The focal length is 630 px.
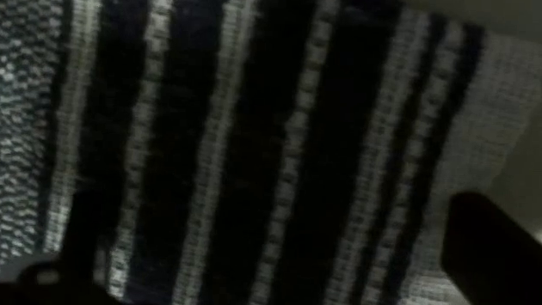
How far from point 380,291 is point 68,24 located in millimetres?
105

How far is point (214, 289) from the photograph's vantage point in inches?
6.72

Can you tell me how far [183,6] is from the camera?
0.153 m

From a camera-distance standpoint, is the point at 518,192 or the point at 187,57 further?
the point at 518,192

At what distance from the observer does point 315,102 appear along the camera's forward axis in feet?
0.517

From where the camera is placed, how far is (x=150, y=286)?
171mm

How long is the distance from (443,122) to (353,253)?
3.9cm

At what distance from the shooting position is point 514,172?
0.176 meters

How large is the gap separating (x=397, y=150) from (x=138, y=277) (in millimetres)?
75

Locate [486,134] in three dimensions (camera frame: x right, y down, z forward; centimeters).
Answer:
(4.8, -0.4, 15.5)

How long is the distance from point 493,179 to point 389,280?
1.38 inches

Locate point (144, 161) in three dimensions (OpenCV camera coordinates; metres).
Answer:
(-0.033, 0.003, 0.162)

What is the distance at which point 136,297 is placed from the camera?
17.1 cm

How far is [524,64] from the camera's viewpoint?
0.501ft

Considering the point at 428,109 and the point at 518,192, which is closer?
the point at 428,109

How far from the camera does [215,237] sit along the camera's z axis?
0.548ft

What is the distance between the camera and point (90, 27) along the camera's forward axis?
0.156 m

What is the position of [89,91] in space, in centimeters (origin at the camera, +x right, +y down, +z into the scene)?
(-4.7, -1.6, 15.9)

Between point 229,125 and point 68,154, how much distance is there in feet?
0.144
